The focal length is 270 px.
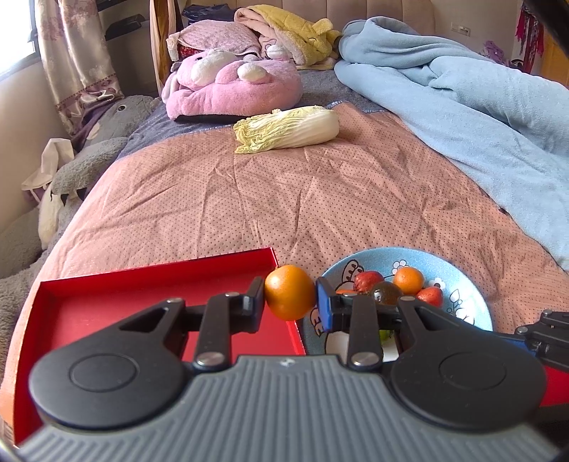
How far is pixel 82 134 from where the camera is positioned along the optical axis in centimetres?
99.0

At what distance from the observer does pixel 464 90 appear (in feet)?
1.465

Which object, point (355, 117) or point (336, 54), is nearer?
point (355, 117)

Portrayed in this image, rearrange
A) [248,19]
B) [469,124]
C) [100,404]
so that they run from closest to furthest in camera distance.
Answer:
[100,404], [469,124], [248,19]

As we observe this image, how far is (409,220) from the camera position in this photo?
34.7cm

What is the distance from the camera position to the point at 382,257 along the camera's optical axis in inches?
11.97

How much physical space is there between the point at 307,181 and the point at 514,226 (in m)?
0.373

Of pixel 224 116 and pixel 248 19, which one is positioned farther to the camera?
pixel 248 19

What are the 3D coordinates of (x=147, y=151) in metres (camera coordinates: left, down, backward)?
(0.323, -0.154, -0.531)

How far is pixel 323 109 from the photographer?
489 mm

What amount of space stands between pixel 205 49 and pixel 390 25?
80.7 cm

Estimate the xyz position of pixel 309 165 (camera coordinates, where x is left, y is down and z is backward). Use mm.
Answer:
(-37, -92, -455)

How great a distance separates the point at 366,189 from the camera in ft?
1.324

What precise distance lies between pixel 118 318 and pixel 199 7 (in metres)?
1.714

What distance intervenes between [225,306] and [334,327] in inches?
1.80

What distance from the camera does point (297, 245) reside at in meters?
0.338

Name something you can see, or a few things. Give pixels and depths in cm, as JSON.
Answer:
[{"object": "crumpled light-blue blanket", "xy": [480, 117], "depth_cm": 39.8}, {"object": "blue patterned plate", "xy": [462, 295], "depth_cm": 24.8}, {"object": "red tray", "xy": [107, 306], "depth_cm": 25.6}, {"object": "pink plush cushion", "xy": [231, 89], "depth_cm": 55.3}, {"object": "grey plush toy", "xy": [96, 160], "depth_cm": 72.3}, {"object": "napa cabbage", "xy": [286, 130], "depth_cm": 48.7}]

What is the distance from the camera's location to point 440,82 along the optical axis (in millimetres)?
522
